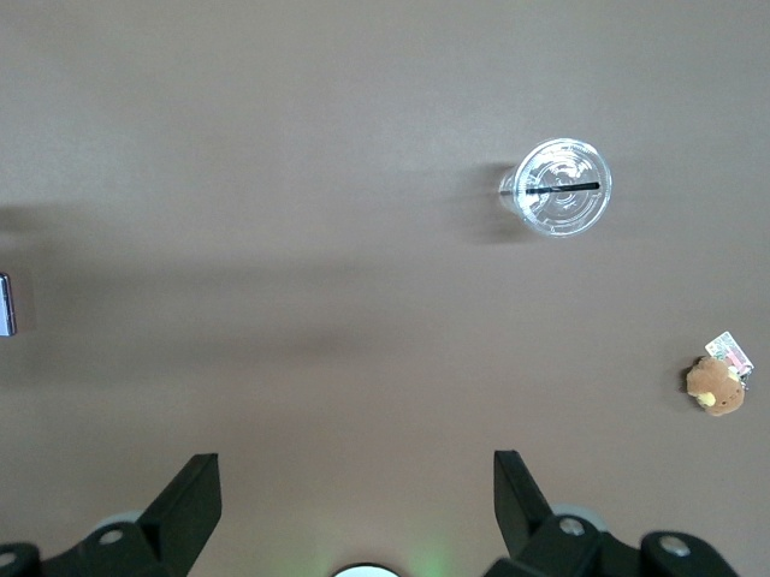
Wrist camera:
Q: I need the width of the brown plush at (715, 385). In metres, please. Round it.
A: Somewhere near 0.08m.
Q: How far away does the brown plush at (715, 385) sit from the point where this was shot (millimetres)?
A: 627mm from the camera.
